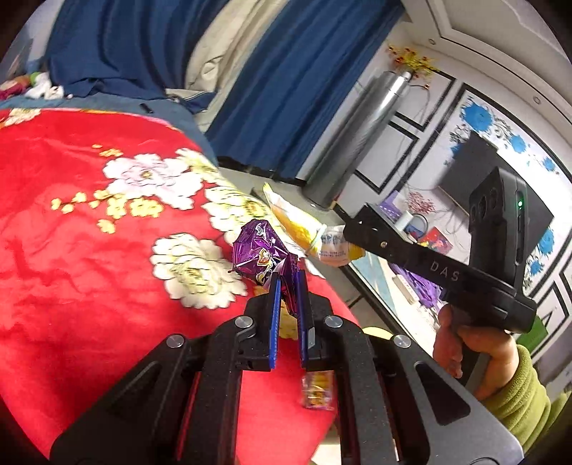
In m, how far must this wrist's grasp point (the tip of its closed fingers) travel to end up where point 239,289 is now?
0.132

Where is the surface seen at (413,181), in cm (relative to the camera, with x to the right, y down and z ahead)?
(134.7, -48.9, 201.6)

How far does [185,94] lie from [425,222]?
2.335 m

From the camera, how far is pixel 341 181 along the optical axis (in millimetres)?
2359

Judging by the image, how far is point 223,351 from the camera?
0.060 m

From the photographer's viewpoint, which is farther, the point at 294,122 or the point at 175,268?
the point at 294,122

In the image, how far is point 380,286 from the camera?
801 millimetres

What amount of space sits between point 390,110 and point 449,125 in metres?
0.694

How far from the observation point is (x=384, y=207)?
2.114 m

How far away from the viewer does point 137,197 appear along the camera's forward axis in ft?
0.804

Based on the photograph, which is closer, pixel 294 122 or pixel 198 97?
pixel 198 97

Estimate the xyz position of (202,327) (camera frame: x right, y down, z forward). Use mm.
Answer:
(-77, 92, 178)

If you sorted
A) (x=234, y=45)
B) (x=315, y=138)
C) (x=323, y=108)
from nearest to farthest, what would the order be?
(x=234, y=45) → (x=323, y=108) → (x=315, y=138)

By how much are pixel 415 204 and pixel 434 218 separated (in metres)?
0.250

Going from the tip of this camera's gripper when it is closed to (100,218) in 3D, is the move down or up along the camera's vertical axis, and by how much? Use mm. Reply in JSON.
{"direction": "up", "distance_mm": 46}

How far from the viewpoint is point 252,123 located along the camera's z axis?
1.726m

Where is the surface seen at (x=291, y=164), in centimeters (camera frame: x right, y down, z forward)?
(5.3, -66.3, 224.2)

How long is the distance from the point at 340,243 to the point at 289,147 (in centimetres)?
212.1

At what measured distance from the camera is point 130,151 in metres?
0.316

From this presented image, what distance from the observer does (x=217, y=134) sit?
1639 millimetres

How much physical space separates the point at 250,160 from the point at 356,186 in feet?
4.144

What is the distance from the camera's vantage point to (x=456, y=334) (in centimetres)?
11.9

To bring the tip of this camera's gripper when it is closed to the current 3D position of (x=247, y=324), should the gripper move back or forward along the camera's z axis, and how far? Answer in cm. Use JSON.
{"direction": "back", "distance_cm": 5.4}

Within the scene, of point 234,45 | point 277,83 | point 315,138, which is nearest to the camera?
point 234,45

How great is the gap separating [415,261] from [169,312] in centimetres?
20.3

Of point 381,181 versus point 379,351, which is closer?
point 379,351

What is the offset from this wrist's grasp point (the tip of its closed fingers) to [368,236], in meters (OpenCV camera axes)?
(0.068, -0.028, 0.043)
